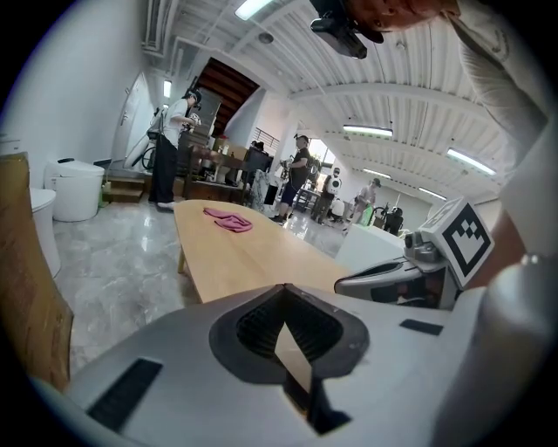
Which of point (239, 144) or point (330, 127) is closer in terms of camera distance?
point (239, 144)

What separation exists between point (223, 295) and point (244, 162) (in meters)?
2.140

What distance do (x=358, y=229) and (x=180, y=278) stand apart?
129.4cm

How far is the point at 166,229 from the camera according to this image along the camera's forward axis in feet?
3.238

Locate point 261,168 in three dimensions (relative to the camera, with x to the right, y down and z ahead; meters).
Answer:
(-0.468, -1.277, 3.050)

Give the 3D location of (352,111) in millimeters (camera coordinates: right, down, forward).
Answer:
(1599, -2475, 2224)

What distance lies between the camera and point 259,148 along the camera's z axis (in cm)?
289.1

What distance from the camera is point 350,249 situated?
1.011 meters

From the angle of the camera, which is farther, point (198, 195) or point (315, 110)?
point (315, 110)

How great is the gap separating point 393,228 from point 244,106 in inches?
186.72

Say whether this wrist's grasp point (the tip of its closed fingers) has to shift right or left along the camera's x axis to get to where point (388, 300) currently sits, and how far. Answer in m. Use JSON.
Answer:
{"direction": "right", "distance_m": 0.108}

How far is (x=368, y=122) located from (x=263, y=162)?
2.738 m

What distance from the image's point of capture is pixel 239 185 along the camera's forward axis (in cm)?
253.3

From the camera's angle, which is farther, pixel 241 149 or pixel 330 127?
pixel 330 127

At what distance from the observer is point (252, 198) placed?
2711 millimetres

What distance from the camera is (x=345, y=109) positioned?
7.445 ft

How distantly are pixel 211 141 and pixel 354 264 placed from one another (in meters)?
3.233

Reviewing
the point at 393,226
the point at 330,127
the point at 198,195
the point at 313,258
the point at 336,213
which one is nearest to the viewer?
the point at 313,258

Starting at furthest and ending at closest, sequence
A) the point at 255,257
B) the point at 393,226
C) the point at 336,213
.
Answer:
the point at 336,213
the point at 393,226
the point at 255,257

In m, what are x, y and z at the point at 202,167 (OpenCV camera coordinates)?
(-1.653, -1.145, 2.420)

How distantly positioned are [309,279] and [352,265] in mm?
835

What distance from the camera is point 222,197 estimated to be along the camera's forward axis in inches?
95.46

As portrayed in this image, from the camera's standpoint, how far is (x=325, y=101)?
7.393 ft

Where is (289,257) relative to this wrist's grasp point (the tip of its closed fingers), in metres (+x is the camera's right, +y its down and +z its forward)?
(0.018, 0.068, 0.318)

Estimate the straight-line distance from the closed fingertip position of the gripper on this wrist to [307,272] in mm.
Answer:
293

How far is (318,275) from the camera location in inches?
14.99

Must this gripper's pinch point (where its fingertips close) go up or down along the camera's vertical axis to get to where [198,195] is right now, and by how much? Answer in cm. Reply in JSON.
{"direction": "up", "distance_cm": 51.1}
